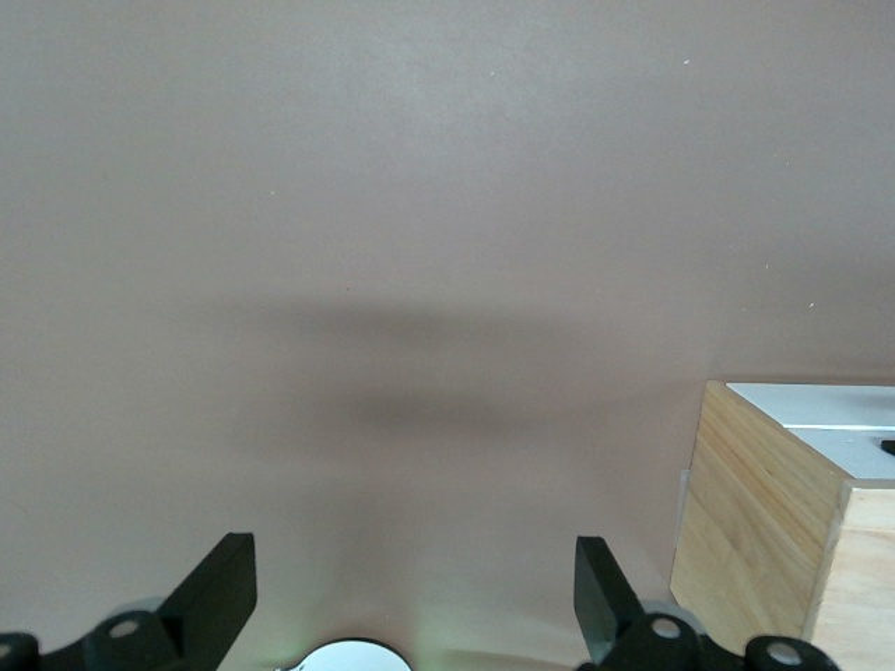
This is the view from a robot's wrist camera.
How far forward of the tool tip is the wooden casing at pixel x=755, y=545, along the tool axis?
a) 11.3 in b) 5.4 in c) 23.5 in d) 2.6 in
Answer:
a
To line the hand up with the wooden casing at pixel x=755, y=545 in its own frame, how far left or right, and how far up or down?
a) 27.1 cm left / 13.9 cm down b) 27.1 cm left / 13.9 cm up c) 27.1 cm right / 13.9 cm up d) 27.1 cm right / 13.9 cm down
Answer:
d
